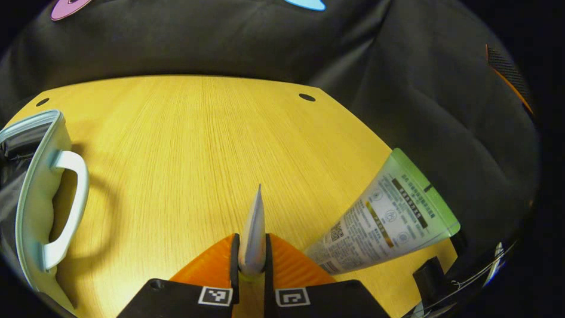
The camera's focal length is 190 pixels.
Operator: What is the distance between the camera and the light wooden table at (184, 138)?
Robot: Approximately 0.264 metres.
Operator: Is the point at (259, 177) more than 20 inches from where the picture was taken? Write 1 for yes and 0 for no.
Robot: 0
